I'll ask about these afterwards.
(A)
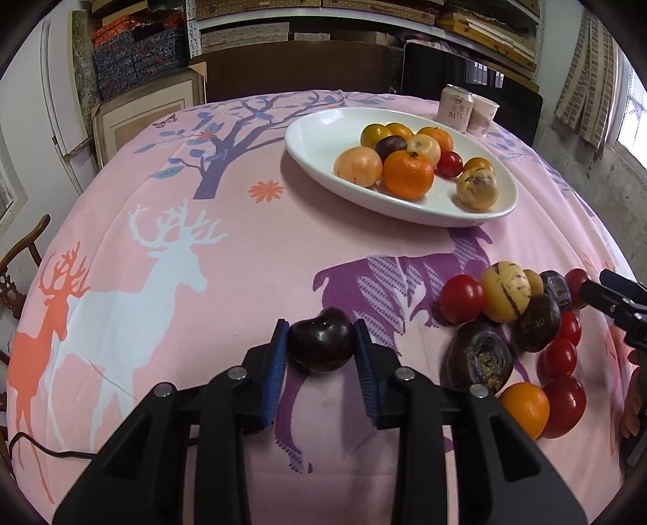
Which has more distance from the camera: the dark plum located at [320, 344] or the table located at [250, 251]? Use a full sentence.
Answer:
Of the table located at [250, 251] and the dark plum located at [320, 344], the one farther from the camera is the table.
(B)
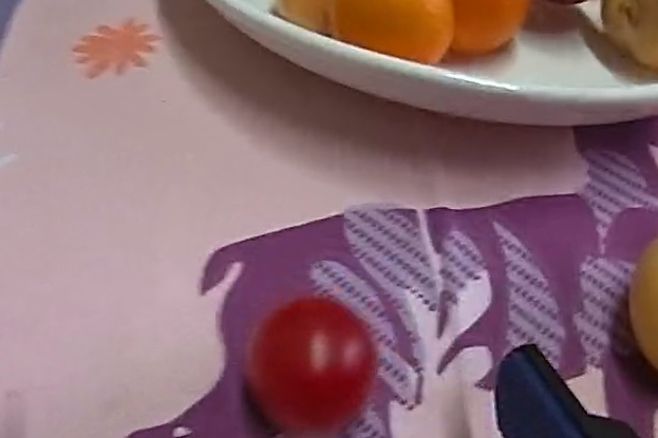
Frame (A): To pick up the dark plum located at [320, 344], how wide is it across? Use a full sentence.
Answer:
A gripper closing on the dark plum located at [320, 344] needs an opening of about 33 millimeters.
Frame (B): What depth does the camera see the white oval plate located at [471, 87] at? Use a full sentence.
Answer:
Judging by eye, the white oval plate located at [471, 87] is 154 millimeters from the camera.
